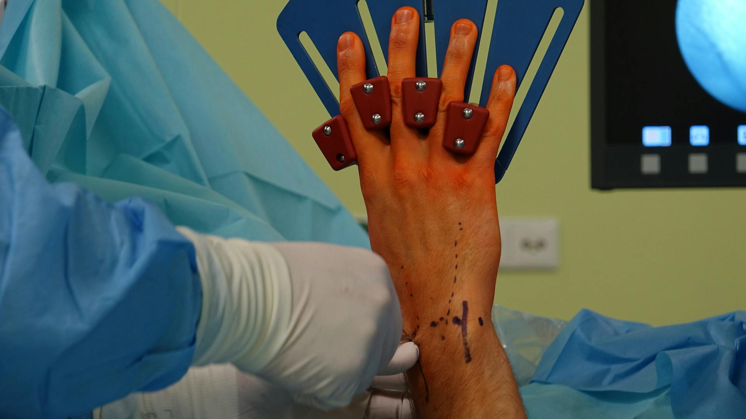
the white latex glove seen at column 298, row 315 camera depth	25.6 in
the point at column 457, row 169 depth from viewpoint	34.2 in
camera depth of the point at column 330, row 258	26.8 in
the point at column 447, row 9 z distance from camera	33.9 in
the point at column 482, row 319 camera depth	32.9 in
